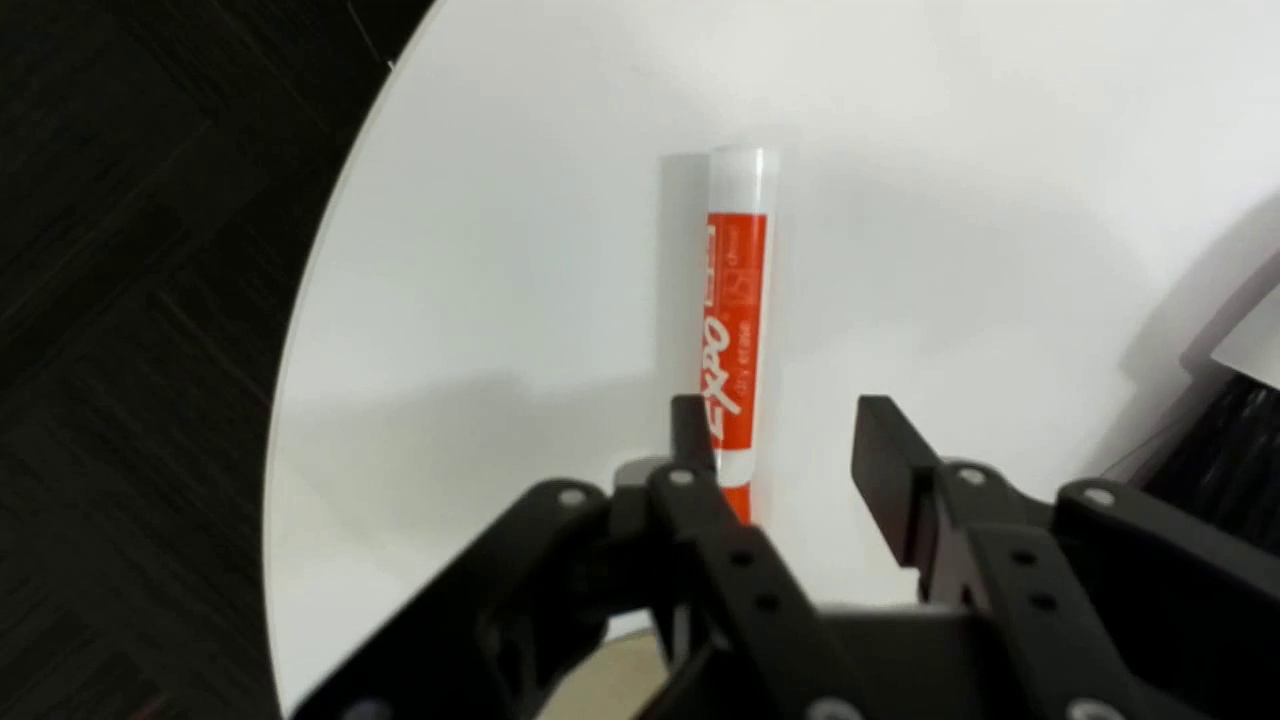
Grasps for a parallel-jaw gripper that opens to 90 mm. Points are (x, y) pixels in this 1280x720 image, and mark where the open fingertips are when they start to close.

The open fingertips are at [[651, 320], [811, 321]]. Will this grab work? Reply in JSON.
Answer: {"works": true}

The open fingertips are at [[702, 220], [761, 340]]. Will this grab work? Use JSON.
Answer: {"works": false, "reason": "too_narrow"}

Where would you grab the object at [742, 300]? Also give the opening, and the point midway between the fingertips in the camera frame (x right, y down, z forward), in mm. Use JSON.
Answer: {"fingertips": [[664, 323], [797, 327]], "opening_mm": 38, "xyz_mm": [25, -11, 209]}

